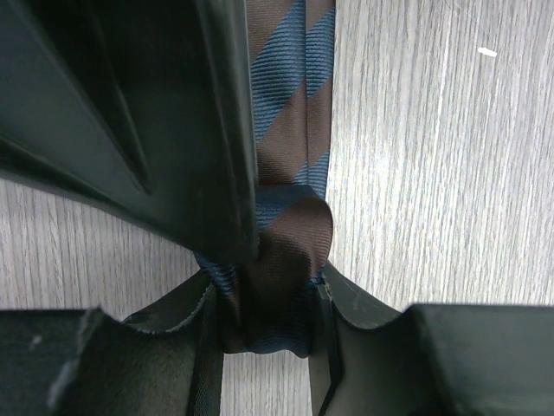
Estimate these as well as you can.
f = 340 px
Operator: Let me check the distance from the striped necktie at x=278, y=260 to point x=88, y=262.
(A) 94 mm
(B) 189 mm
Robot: (A)
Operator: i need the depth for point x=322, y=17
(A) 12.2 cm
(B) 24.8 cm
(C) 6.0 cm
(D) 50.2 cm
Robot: (A)
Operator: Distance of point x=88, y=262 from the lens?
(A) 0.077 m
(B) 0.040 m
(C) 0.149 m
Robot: (C)
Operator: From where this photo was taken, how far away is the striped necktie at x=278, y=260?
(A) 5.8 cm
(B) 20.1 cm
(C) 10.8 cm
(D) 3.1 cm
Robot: (C)
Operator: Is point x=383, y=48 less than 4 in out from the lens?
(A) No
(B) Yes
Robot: (A)
